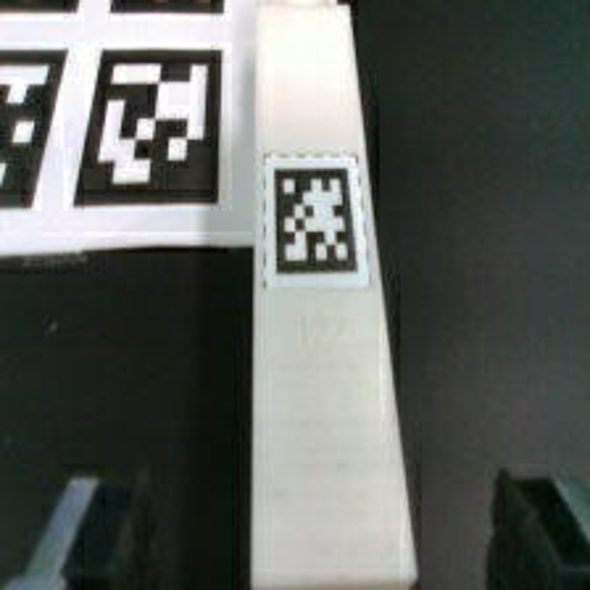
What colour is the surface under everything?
The surface is black.
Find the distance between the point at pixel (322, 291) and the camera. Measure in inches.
3.9 inches
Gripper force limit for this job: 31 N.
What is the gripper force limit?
31 N
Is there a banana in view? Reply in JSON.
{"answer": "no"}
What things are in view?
A long pale bar with a square-patterned tag, a white sheet with black-and-white markers, a dark surface, and two blurry gripper fingers are in view.
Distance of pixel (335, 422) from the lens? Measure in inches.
3.4 inches
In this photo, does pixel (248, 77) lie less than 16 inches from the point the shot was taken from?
yes
